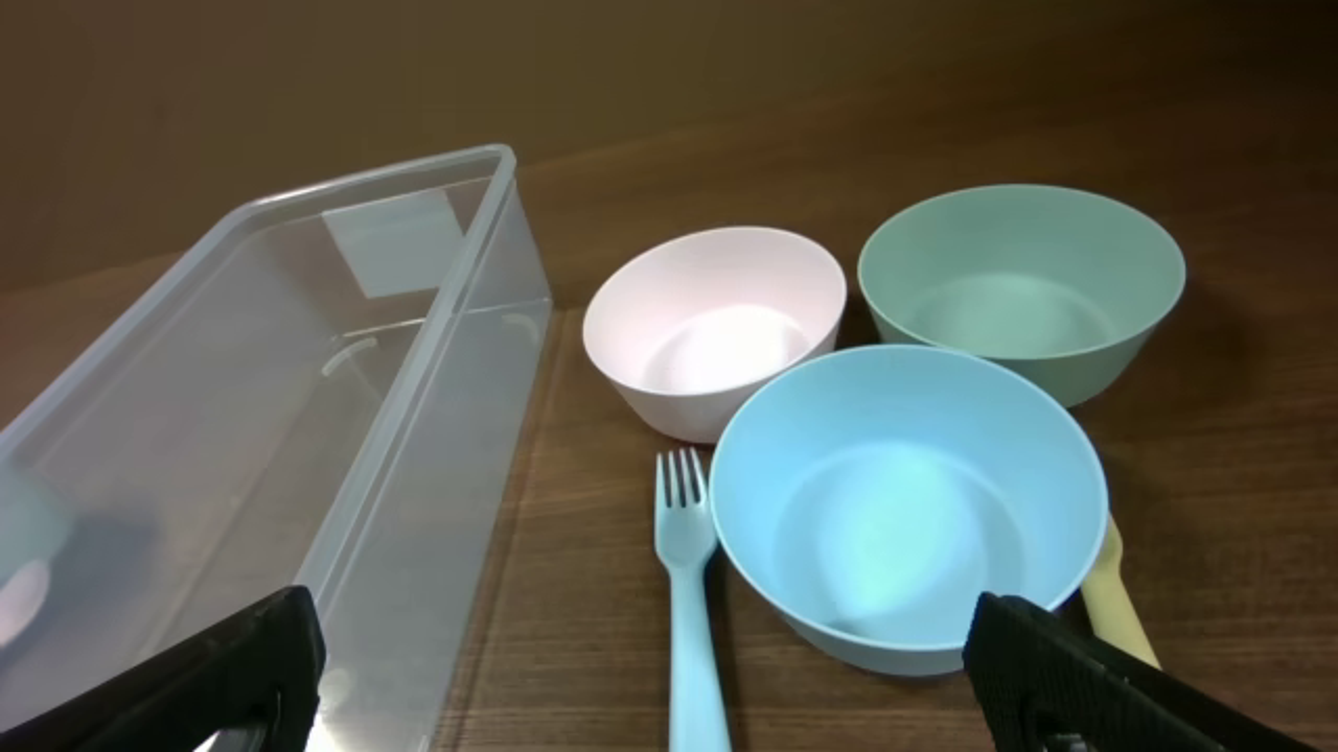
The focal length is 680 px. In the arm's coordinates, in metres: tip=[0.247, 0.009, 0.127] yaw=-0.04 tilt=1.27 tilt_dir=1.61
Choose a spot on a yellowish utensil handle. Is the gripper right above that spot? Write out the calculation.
Yellowish utensil handle: at (1115, 596)
Spot straight below the gripper: below the picture
Error right in the picture ≈ 0.116 m
Error up in the picture ≈ 0.067 m
Picture right, in the arm's axes = (cos(yaw), sin(yaw)) = (cos(-0.04), sin(-0.04)) = (0.999, -0.040)
Picture up, in the arm's axes = (-sin(yaw), cos(yaw)) = (0.040, 0.999)
Move = error right * picture right + error up * picture up = 0.116 * (0.999, -0.040) + 0.067 * (0.040, 0.999) = (0.119, 0.062) m
New position = tip + move = (0.247, 0.009) + (0.119, 0.062) = (0.366, 0.071) m
Length of the move = sqrt(0.119^2 + 0.062^2) = 0.134 m
Lined up (within 0.02 m)? 0.134 >= 0.02, so no
